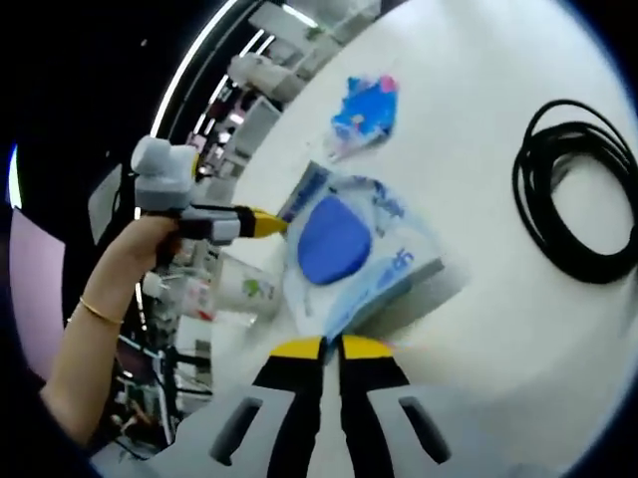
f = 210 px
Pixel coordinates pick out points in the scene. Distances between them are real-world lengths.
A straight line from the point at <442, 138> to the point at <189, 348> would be 215 cm long.
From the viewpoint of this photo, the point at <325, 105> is 40 cm away.
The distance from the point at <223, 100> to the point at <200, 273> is 257 cm.
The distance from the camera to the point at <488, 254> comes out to 10 cm.
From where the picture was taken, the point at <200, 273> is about 262 cm away.
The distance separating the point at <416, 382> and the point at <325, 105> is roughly 49 cm.
